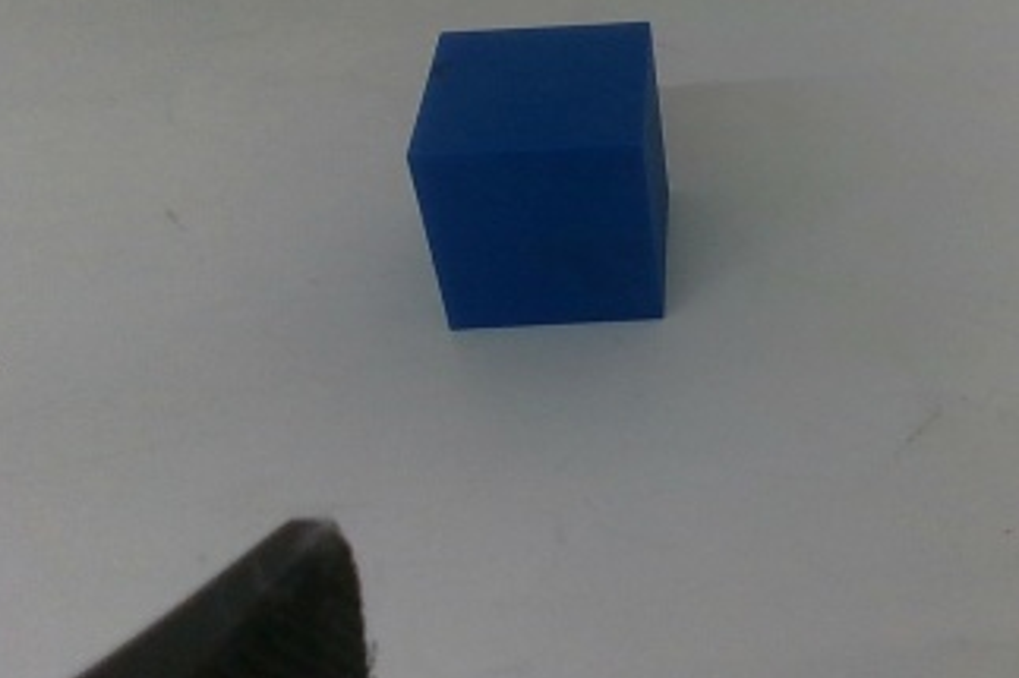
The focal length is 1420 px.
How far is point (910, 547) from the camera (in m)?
0.276
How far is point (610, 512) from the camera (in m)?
0.288
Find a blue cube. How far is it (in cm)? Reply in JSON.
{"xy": [541, 184], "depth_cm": 30.5}
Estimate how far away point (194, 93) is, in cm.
42.5
